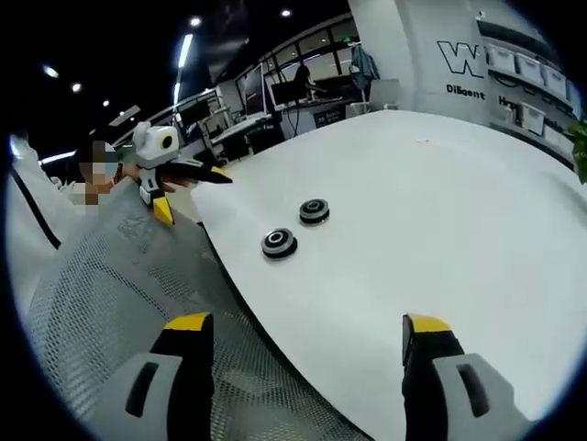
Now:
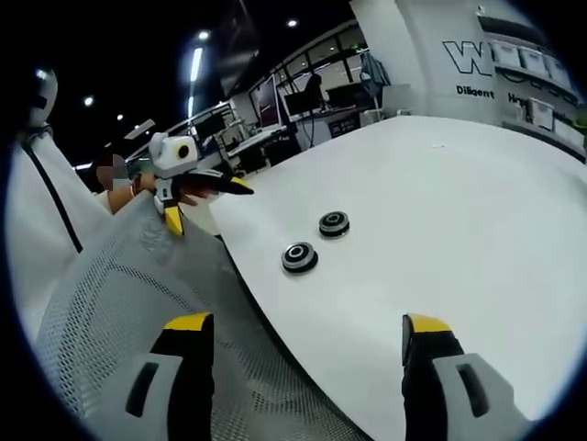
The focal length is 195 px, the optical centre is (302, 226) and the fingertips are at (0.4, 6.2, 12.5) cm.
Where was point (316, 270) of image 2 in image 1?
[295, 256]
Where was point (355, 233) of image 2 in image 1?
[336, 221]
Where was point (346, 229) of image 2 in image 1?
[326, 216]
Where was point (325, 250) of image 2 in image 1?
[304, 236]
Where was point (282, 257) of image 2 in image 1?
[262, 243]
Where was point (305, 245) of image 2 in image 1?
[285, 231]
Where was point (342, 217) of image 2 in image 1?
[322, 204]
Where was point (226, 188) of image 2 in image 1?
[205, 177]
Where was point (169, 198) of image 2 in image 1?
[155, 189]
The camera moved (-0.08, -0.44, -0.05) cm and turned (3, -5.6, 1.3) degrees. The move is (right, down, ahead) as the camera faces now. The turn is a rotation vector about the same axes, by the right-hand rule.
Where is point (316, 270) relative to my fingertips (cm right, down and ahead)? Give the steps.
Same point in image 1: (295, 256)
Lens distortion: small
Without the rotation = (295, 256) rotated by (-3, 5.6, -1.3) degrees = (315, 267)
Parallax in y = 267 − 270 = -3 px, too small to triangulate
Depth by eye ≈ 23.1 cm
Right of the camera ≈ 1.6 cm
Down from the camera ≈ 5.4 cm
Offset = (right, down, depth) − fingertips = (1.6, 5.4, 23.1) − (0.4, 6.2, 12.5) = (1.2, -0.8, 10.6) cm
Between the fingers? no
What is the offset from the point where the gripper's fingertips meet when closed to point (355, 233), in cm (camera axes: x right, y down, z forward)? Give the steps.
Same point in image 1: (336, 221)
Lens distortion: small
Without the rotation = (336, 221) rotated by (-3, 5.6, -1.3) degrees = (356, 230)
Parallax in y = 230 − 233 = -3 px, too small to triangulate
Depth by eye ≈ 26.1 cm
Right of the camera ≈ 7.2 cm
Down from the camera ≈ 1.1 cm
Offset = (right, down, depth) − fingertips = (7.2, 1.1, 26.1) − (0.4, 6.2, 12.5) = (6.8, -5.1, 13.6) cm
Between the fingers? no
